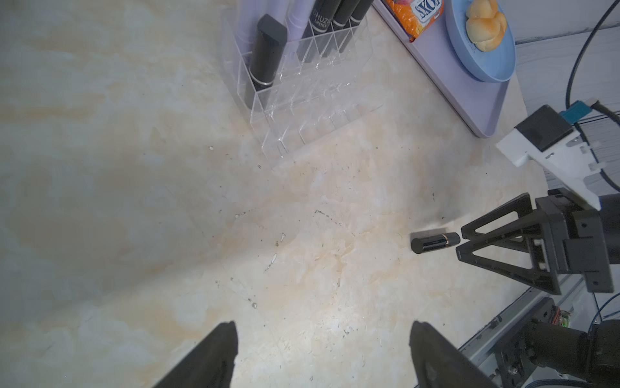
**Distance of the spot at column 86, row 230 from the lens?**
0.156 meters or so.

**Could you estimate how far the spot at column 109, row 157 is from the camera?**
About 0.167 meters from the camera.

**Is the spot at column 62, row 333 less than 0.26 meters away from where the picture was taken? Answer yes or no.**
yes

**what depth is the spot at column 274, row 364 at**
Depth: 0.197 meters.

